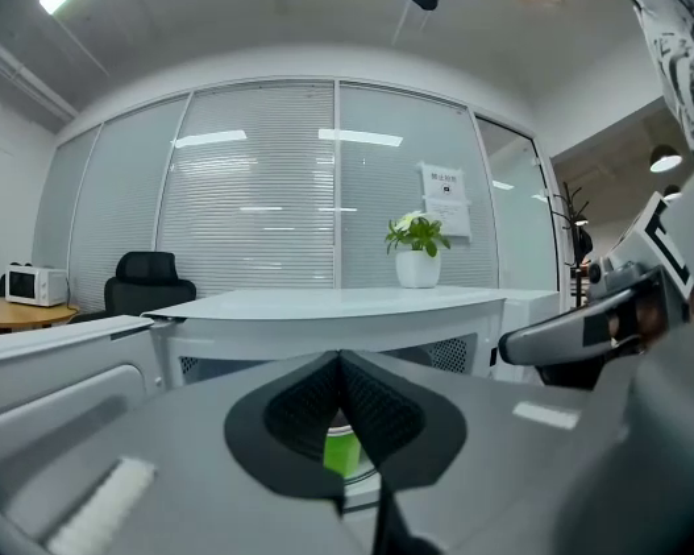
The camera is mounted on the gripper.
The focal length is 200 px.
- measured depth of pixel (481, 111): 122.8 cm
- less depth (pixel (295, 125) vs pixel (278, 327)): pixel (278, 327)
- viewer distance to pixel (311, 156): 101.5 cm
